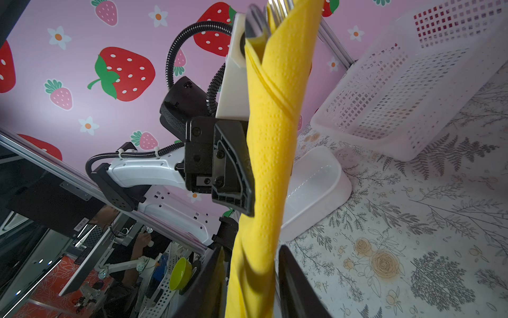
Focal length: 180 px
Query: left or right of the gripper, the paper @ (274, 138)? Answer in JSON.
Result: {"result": "right"}
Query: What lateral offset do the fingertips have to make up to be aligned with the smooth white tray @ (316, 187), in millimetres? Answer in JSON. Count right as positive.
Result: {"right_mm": 183}
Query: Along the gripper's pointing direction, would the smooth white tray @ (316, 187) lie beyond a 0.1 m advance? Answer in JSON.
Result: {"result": true}
